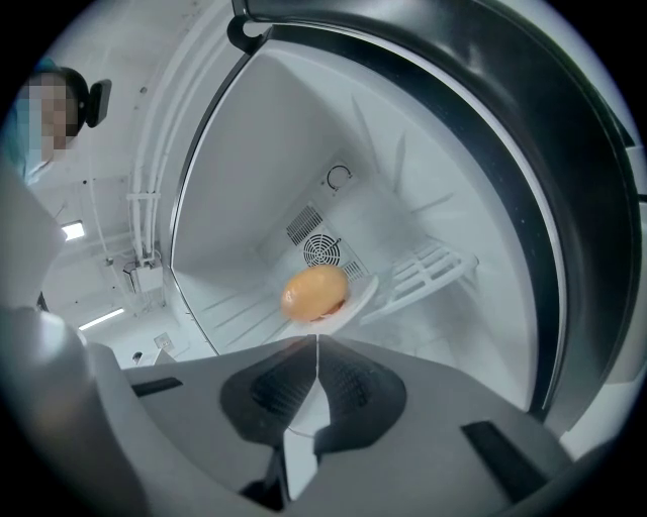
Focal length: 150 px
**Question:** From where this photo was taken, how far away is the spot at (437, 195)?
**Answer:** Around 3.2 inches.

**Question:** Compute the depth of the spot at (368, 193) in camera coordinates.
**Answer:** Depth: 9.9 inches.

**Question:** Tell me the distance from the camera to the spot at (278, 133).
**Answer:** It's roughly 6.1 inches from the lens.

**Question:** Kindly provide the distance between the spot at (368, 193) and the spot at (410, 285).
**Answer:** Close to 7.5 inches.

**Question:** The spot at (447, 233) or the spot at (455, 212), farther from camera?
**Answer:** The spot at (447, 233), I'd say.

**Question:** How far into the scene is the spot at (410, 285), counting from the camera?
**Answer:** Looks like 4.7 inches.

